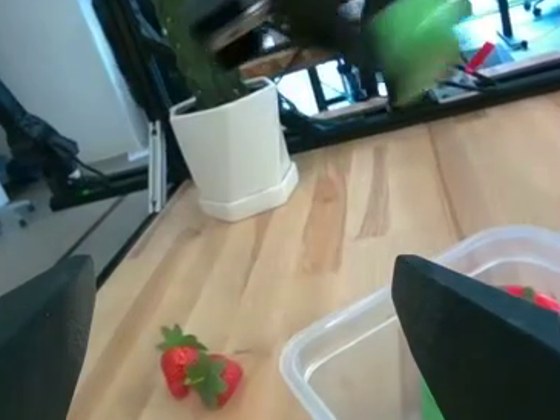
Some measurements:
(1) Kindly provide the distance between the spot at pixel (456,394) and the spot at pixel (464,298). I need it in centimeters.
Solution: Straight line: 1.8 cm.
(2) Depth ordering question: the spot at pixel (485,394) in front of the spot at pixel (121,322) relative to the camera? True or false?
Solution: true
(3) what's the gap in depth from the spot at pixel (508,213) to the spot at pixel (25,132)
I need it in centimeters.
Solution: The gap is 28.7 cm.
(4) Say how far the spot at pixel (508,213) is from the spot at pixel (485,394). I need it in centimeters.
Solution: Straight line: 39.8 cm.
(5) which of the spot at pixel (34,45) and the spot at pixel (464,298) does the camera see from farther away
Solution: The spot at pixel (34,45) is the more distant one.
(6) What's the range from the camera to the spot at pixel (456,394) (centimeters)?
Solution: About 9.3 cm from the camera.
